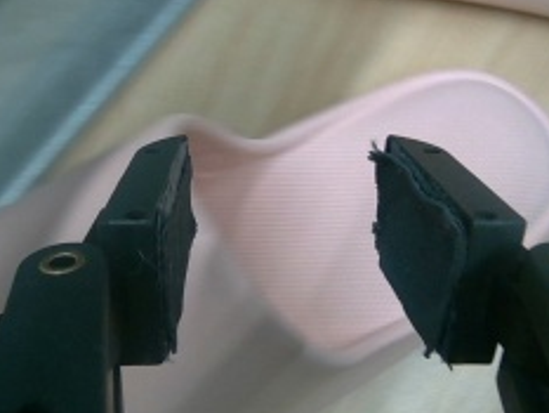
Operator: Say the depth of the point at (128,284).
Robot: It's 8.1 cm away.
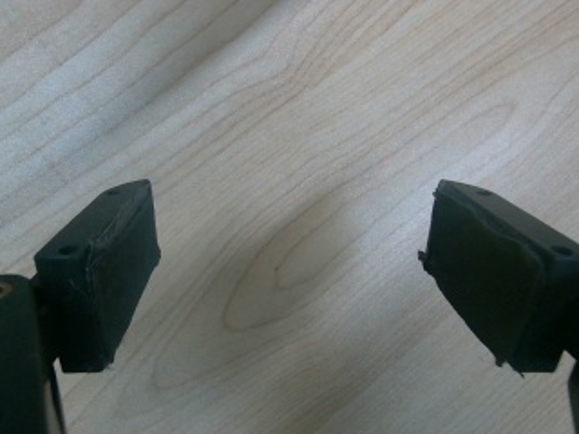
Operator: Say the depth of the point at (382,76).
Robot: It's 13.5 cm away.
